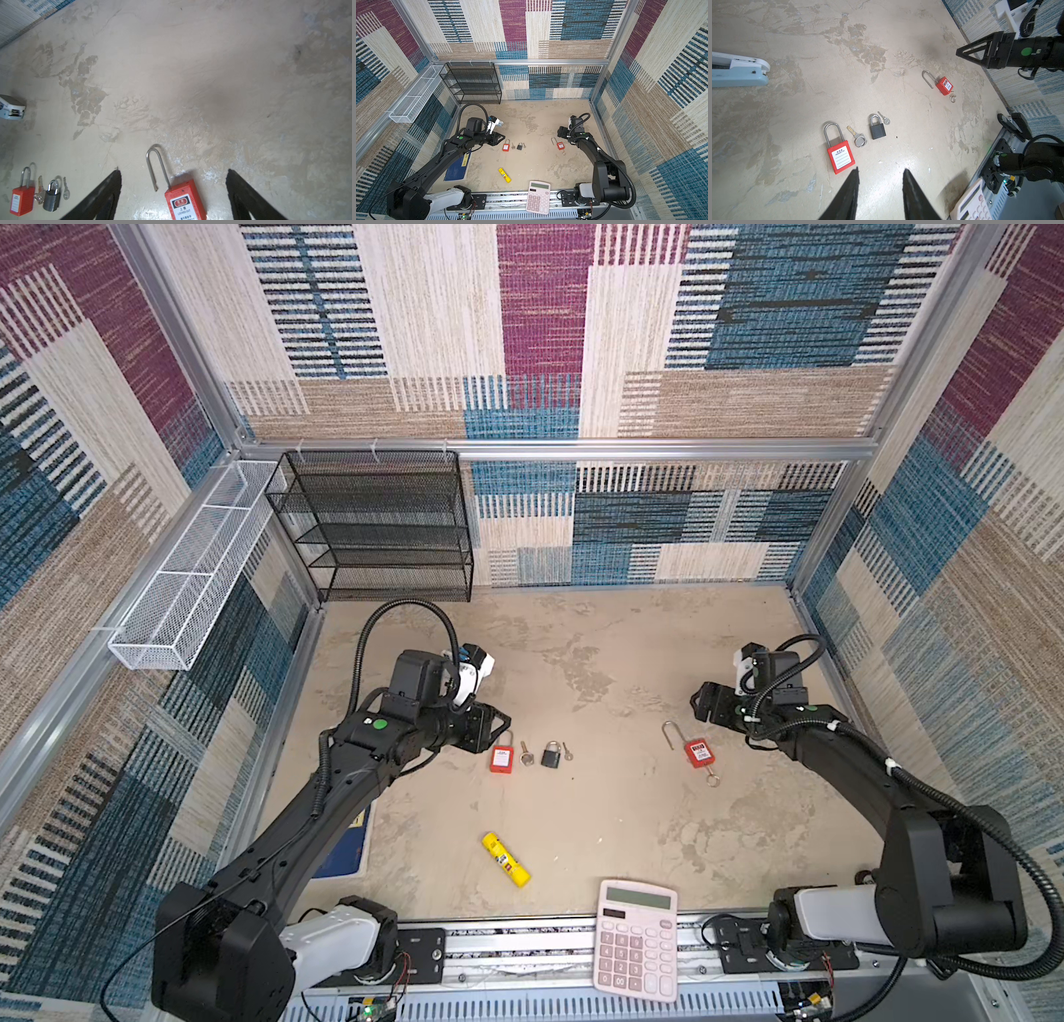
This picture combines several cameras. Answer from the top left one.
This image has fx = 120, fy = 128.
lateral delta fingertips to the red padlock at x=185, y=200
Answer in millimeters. 16mm to the right
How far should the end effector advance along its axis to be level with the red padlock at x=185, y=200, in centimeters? 3cm
